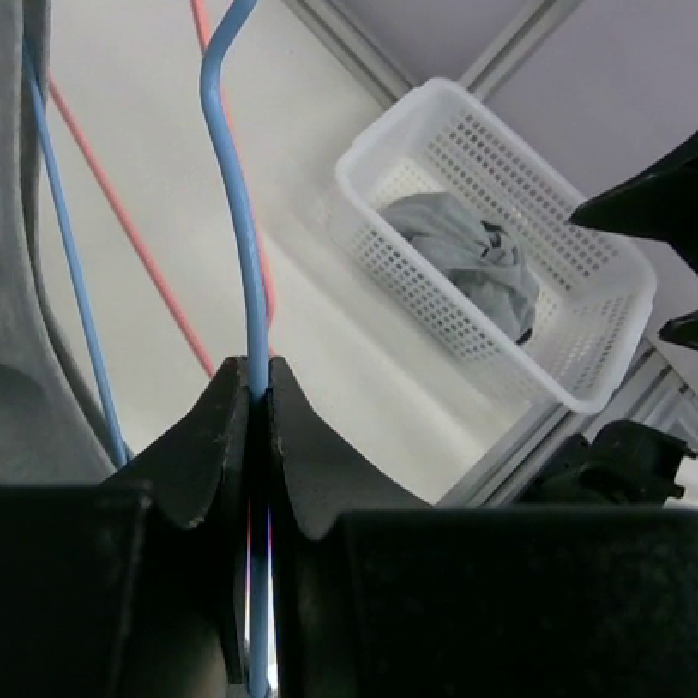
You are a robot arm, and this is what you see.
the white basket overall length (inches) = 14
